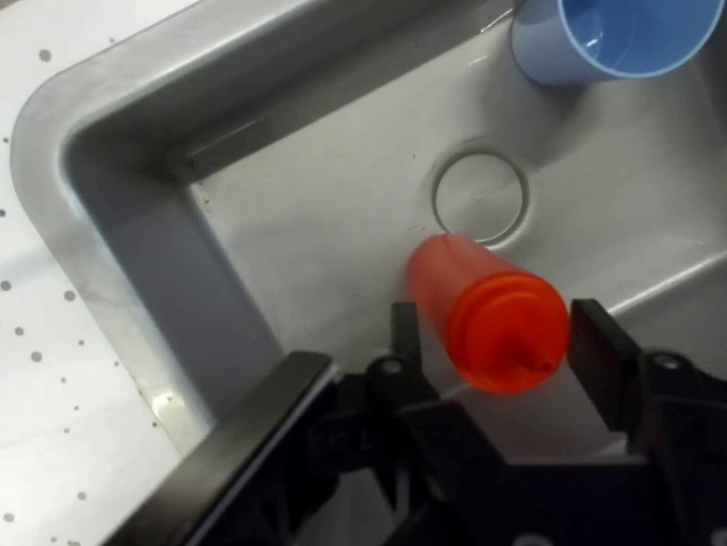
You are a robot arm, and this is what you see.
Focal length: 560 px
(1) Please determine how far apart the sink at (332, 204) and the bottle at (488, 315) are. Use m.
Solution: That's roughly 0.110 meters.
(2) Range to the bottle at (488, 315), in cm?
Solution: 14.0 centimeters or so.
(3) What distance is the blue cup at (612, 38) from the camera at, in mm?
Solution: 208 millimeters from the camera.
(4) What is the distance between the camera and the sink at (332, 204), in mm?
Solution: It's about 232 millimeters away.
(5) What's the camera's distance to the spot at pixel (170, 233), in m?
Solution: Approximately 0.206 meters.
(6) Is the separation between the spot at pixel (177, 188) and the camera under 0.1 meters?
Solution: No
